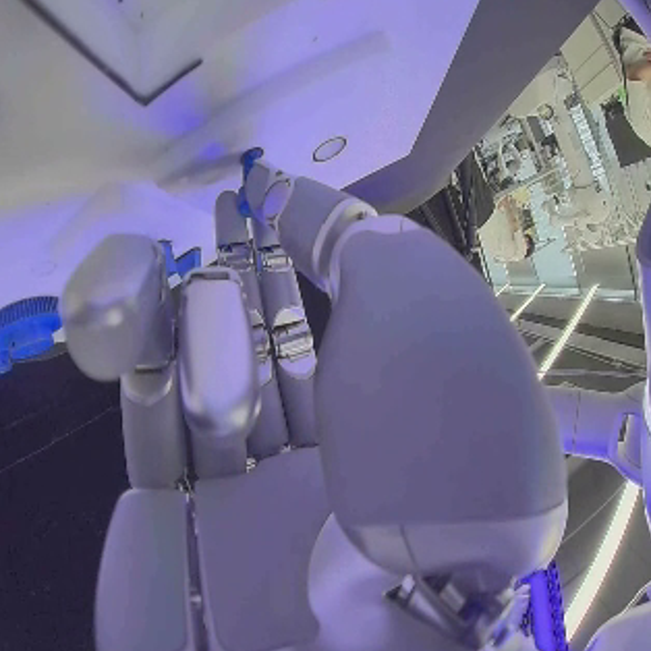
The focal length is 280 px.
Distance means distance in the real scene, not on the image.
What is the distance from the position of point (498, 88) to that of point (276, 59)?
0.221 metres

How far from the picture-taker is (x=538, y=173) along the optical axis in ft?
8.398

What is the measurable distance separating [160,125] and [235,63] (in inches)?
1.31

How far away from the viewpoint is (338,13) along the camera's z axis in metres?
0.067

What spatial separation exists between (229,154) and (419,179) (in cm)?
34.4

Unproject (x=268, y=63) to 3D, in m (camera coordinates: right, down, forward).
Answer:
(-0.020, -0.071, 0.076)

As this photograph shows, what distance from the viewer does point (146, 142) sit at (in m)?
0.082

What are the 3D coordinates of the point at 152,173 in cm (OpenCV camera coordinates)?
(-7.5, -5.0, 9.9)

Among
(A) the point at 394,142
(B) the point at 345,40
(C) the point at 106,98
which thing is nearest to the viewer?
(C) the point at 106,98

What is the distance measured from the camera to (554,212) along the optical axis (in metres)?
2.578

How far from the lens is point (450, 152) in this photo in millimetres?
318

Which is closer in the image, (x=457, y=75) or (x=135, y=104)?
(x=135, y=104)

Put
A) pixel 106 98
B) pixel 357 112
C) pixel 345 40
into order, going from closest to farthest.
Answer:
1. pixel 106 98
2. pixel 345 40
3. pixel 357 112

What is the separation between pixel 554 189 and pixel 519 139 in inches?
26.37

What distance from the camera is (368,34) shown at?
82 mm

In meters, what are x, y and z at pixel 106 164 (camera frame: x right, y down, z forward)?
(-0.084, -0.045, 0.079)

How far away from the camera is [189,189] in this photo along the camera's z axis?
0.408ft

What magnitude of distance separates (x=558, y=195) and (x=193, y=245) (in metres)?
3.853

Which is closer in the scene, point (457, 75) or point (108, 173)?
point (108, 173)

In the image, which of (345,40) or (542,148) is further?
(542,148)

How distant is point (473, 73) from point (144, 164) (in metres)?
0.205

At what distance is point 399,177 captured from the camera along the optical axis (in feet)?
1.045

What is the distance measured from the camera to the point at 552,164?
2353 mm
